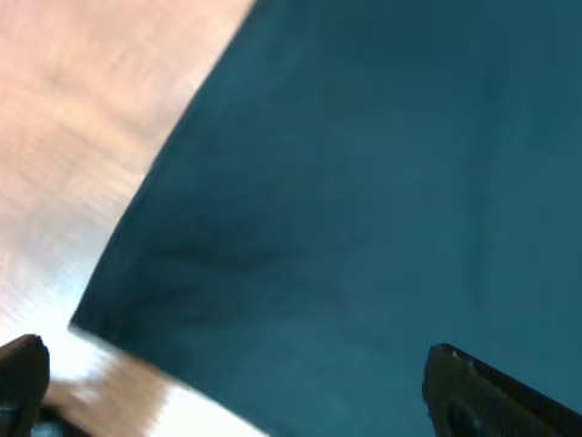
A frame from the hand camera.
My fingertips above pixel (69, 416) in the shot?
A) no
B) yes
B) yes
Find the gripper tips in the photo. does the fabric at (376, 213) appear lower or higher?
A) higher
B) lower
A) higher
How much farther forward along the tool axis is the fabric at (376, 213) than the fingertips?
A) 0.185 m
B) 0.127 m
A) 0.185 m
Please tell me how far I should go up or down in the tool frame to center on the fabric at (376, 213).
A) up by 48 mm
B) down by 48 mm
B) down by 48 mm
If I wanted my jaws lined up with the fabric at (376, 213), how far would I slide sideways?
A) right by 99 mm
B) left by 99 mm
A) right by 99 mm
